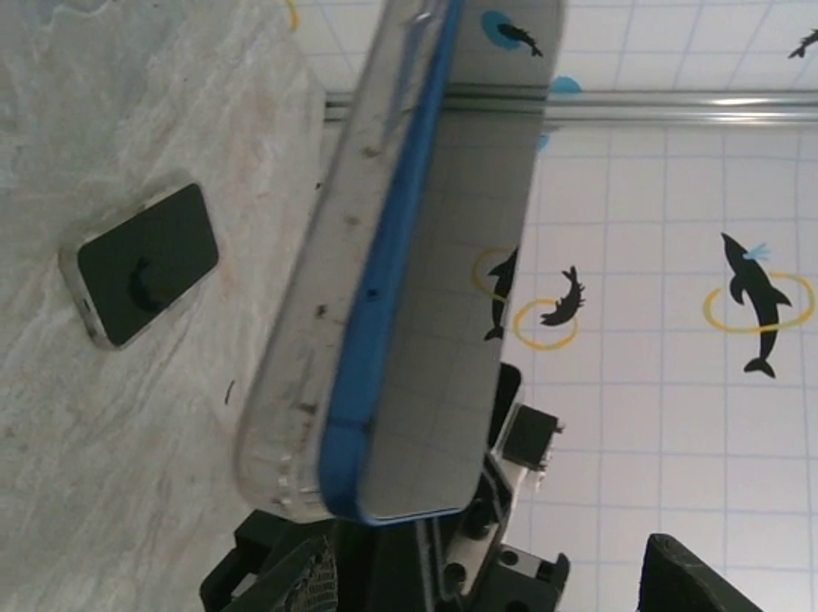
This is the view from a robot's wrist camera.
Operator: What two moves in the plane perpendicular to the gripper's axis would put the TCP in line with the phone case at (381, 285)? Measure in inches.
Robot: 0.7 in left, then 1.7 in up
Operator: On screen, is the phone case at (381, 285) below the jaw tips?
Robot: no
